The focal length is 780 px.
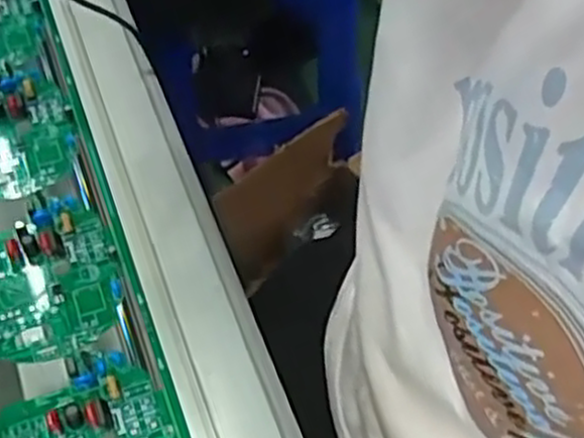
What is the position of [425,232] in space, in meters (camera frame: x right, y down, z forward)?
(0.060, 0.006, 0.350)

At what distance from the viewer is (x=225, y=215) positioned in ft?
3.46

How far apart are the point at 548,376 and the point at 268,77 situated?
3.992ft

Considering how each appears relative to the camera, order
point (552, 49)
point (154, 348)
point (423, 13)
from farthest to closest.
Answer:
point (154, 348) > point (423, 13) > point (552, 49)

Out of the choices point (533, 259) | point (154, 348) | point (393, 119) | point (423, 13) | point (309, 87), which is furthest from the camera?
point (309, 87)

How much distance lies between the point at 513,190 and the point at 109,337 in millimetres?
224

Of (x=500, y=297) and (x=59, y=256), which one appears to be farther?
(x=59, y=256)

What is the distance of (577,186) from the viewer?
0.25m

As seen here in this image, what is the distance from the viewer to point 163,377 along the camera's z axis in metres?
0.39

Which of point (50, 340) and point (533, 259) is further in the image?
point (50, 340)

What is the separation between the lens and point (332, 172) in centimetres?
116.7

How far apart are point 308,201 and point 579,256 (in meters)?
0.92

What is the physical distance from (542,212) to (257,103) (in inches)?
47.25

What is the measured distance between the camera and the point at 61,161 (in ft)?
1.51

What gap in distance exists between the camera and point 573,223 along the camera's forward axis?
255 millimetres

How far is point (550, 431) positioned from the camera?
295 mm

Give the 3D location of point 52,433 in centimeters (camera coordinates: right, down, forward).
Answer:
(-11.4, 10.2, 36.8)

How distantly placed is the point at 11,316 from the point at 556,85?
0.29 meters

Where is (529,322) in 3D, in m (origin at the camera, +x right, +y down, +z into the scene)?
(0.088, 0.038, 0.288)

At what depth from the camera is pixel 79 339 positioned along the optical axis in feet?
1.30

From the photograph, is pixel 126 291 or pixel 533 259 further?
pixel 126 291

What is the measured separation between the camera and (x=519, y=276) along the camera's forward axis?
285 millimetres

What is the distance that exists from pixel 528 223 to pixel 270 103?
1.20 meters
